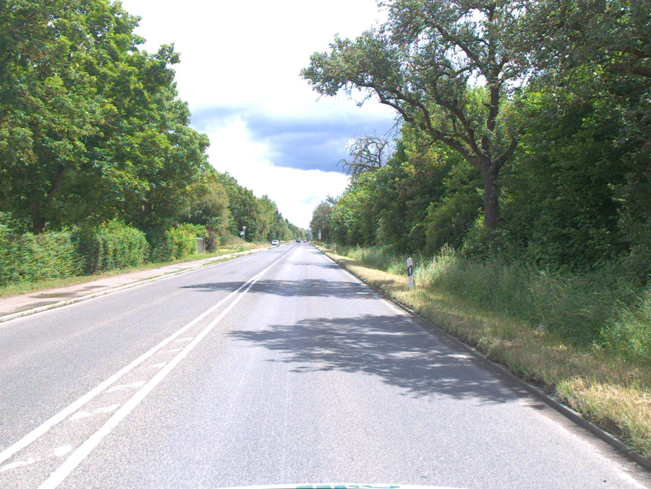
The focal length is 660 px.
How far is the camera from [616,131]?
13.1 metres

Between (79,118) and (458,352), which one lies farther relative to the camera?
(79,118)

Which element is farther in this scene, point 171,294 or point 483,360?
point 171,294

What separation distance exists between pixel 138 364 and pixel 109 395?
1.76 meters

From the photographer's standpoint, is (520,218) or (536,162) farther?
(520,218)

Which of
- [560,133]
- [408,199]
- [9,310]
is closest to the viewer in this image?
[560,133]

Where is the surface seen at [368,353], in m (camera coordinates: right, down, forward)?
(0.60, 1.45, 9.24)

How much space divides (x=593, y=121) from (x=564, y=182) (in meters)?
1.72

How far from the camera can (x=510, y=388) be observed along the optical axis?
23.2 ft

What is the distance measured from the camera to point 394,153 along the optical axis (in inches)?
1540

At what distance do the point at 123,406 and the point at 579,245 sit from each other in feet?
42.5

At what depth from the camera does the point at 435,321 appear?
12.2 m

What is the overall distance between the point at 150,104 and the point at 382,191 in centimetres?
1391

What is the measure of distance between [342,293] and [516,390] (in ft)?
43.5

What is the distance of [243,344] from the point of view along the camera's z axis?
9.94 meters

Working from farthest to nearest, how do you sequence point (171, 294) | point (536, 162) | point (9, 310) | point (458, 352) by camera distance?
point (171, 294) > point (536, 162) > point (9, 310) > point (458, 352)

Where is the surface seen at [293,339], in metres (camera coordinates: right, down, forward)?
(-0.52, 1.45, 10.48)

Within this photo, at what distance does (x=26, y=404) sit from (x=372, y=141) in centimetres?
3779

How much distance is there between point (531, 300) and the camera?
12.5 meters

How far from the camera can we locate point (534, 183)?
1899 centimetres

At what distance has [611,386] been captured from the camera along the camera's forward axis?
20.1ft

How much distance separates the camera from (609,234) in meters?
14.6

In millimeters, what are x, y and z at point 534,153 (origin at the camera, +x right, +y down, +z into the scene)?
(5304, -2207, 16795)
